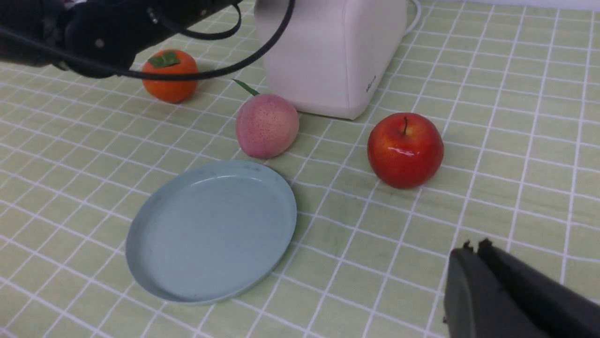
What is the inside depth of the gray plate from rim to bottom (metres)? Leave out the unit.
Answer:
0.012
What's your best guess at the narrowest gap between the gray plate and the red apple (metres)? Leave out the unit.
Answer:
0.090
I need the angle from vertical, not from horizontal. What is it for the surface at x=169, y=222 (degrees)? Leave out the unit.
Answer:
89
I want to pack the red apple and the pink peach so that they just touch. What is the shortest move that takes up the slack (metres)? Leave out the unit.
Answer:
0.101
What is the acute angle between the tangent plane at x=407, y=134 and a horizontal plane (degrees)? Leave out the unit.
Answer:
9
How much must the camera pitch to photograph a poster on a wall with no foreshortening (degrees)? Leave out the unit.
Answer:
45
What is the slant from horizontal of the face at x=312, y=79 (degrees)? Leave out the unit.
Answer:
90
